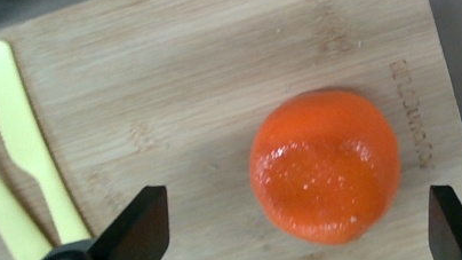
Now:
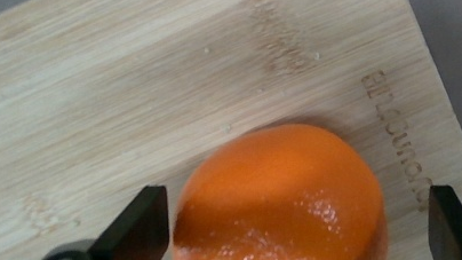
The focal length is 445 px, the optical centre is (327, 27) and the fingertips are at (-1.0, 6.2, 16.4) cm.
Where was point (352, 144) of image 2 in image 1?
[378, 111]
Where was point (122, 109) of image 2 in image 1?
[211, 66]
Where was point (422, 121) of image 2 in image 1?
[430, 101]
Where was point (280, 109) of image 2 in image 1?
[327, 79]
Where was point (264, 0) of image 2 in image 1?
out of view
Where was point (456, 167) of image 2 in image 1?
[451, 138]
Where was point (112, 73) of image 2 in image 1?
[207, 39]
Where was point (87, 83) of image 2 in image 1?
[188, 44]
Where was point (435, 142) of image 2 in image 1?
[438, 118]
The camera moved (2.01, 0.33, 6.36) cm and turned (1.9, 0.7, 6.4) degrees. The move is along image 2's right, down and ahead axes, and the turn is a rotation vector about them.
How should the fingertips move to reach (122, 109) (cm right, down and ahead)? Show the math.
Match in image 1: (211, 66)
Lens distortion: small
With the camera's turn undone = (211, 66) rotated by (-1.9, -0.7, -6.4) degrees = (211, 94)
Parallax in x = 211 − 122 = 89 px
Pixels from centre = 211 − 327 = -116 px
Depth = (focal length × move right − pixels from centre × move ahead) ÷ parallax = (445 × 2.01 − (-116) × 6.36) ÷ 89 = (894.45 − (-737.76)) ÷ 89 = 1632.21 ÷ 89 = 18.3 cm
Right of the camera = (x − centre x) × depth ÷ focal length = (122 − 327) × 18.3 ÷ 445 = -8.4 cm
Down from the camera = (y − centre y) × depth ÷ focal length = (109 − 27) × 18.3 ÷ 445 = 3.4 cm
From the fingertips = (right, down, depth) − fingertips = (-8.4, 3.4, 18.3) − (-1.0, 6.2, 16.4) = (-7.4, -2.8, 1.9) cm
Between the fingers? no
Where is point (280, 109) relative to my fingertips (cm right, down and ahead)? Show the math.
Match in image 1: (327, 79)
Lens distortion: small
With the camera's turn undone = (327, 79) rotated by (-1.9, -0.7, -6.4) degrees = (328, 94)
Parallax in x = 328 − 280 = 48 px
Pixels from centre = 328 − 327 = 1 px
Depth = (focal length × move right − pixels from centre × move ahead) ÷ parallax = (445 × 2.01 − 1 × 6.36) ÷ 48 = (894.45 − 6.36) ÷ 48 = 888.09 ÷ 48 = 18.5 cm
Right of the camera = (x − centre x) × depth ÷ focal length = (280 − 327) × 18.5 ÷ 445 = -2.0 cm
Down from the camera = (y − centre y) × depth ÷ focal length = (109 − 27) × 18.5 ÷ 445 = 3.4 cm
From the fingertips = (right, down, depth) − fingertips = (-2.0, 3.4, 18.5) − (-1.0, 6.2, 16.4) = (-1.0, -2.8, 2.1) cm
Between the fingers? no
